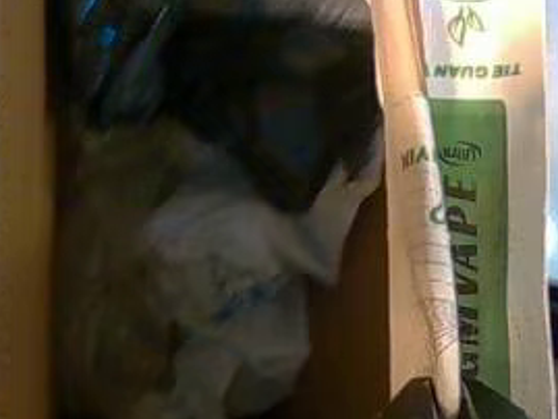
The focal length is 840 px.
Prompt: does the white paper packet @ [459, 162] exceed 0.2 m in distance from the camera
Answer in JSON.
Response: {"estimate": false}

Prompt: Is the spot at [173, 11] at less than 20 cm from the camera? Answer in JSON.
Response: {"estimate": false}

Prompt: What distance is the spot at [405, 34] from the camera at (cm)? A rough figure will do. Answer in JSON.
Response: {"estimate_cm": 11}

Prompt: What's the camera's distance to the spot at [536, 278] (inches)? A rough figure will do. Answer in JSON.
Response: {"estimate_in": 5}

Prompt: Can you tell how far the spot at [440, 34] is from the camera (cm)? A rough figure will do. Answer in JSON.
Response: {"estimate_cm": 13}

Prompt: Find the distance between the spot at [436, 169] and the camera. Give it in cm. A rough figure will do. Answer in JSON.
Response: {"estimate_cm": 10}

